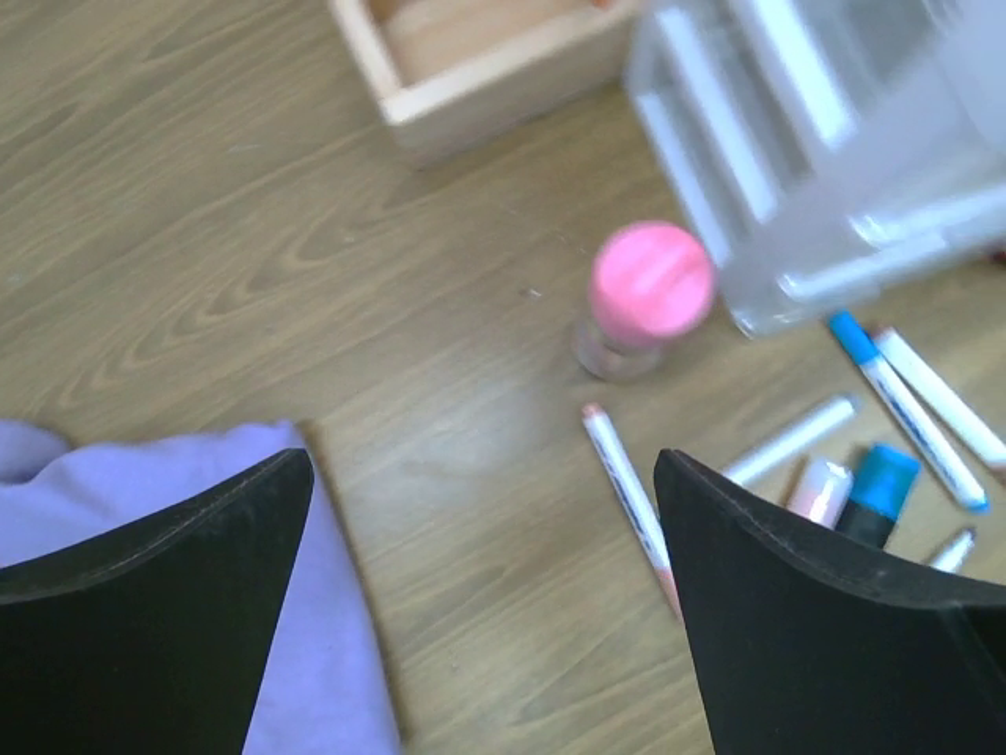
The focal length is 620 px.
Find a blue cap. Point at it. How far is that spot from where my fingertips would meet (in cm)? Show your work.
Where the fingertips would meet: at (480, 462), depth: about 14.9 cm
Blue cap: at (885, 475), depth: about 31.1 cm
Forward = object depth - fingertip depth = 31.1 - 14.9 = 16.2 cm
Right of the fingertips: about 20.0 cm
Down from the fingertips: about 2.8 cm
Straight-line distance = sqrt(forward^2 + right^2 + down^2) = sqrt(16.2^2 + 20.0^2 + 2.8^2) = 25.9 cm
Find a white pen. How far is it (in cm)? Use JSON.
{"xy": [931, 441], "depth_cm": 31.8}
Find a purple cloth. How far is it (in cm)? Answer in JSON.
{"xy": [323, 696], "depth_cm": 29.9}
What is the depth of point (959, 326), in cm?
33.2
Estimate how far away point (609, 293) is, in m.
0.221
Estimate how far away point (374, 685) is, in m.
0.309
